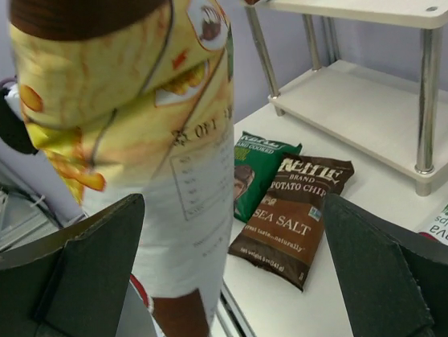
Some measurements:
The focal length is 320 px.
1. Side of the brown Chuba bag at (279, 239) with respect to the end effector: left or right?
right
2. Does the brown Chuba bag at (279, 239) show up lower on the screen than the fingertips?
yes
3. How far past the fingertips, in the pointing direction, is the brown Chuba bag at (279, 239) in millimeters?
170
